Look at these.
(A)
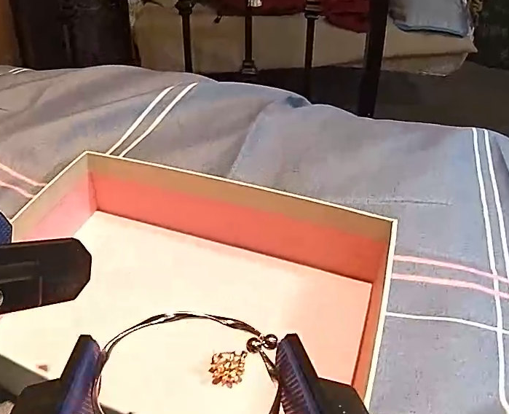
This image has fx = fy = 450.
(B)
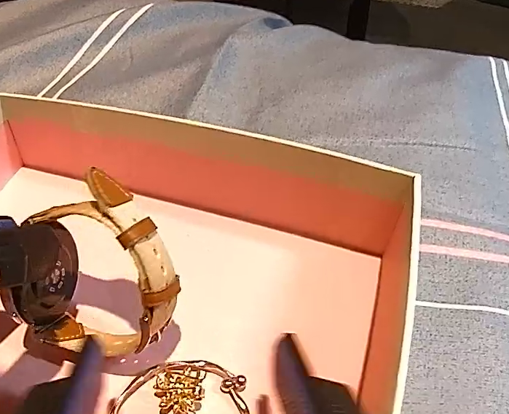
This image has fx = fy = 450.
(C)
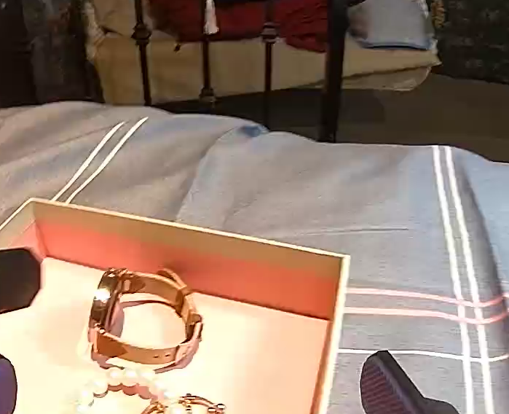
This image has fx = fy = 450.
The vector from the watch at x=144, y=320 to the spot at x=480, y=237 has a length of ten inches.
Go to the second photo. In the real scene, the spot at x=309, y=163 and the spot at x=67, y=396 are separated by five inches, point to point.
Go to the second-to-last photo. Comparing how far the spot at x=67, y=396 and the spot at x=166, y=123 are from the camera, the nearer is the spot at x=67, y=396.
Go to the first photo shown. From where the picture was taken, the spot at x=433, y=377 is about eight inches away.
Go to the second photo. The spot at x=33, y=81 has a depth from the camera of eleven inches.
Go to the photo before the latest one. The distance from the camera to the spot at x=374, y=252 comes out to eight inches.
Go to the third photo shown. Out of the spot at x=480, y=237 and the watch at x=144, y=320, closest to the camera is the watch at x=144, y=320.
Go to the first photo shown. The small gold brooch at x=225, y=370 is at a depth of eight inches.
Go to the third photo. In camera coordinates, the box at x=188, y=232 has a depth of ten inches.
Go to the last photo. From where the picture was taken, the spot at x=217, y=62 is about forty-seven inches away.
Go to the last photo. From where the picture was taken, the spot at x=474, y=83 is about eighty-two inches away.
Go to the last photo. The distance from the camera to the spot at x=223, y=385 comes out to eight inches.
